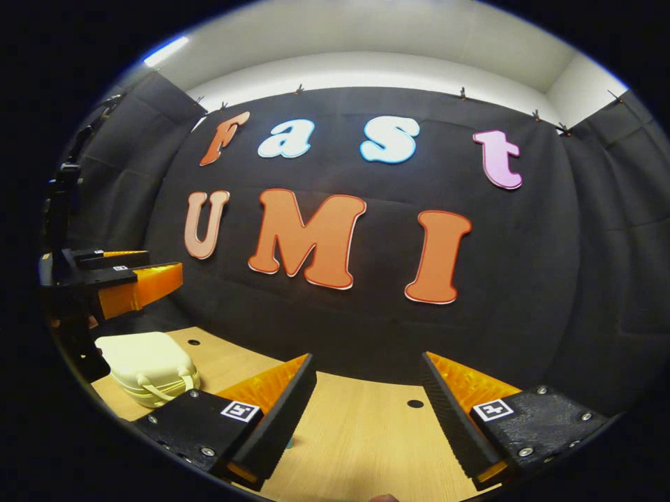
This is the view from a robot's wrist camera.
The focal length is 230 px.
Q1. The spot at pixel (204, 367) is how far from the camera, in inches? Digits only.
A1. 22.1

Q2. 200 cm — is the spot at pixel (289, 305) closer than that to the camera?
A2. yes

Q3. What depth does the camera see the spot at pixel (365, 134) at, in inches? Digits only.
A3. 26.3

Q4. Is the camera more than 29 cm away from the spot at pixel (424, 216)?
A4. yes

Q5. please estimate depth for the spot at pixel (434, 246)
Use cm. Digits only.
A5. 57.6

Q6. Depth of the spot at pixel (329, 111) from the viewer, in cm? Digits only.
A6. 73.2

